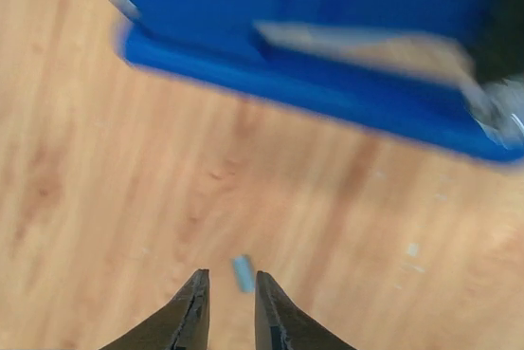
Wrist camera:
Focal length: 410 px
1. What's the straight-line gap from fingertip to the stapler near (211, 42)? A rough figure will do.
About 8 cm.
